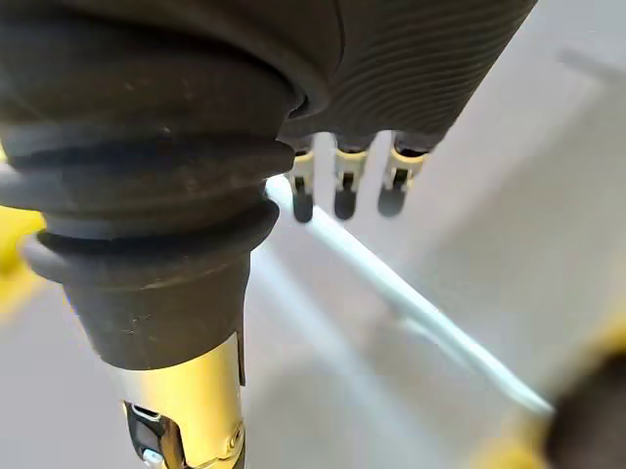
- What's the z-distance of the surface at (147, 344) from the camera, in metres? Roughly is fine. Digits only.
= 0.07
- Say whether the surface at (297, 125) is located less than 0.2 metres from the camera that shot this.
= yes
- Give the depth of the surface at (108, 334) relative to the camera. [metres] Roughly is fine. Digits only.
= 0.07
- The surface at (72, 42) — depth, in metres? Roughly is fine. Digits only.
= 0.04
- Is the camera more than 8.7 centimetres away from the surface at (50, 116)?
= no
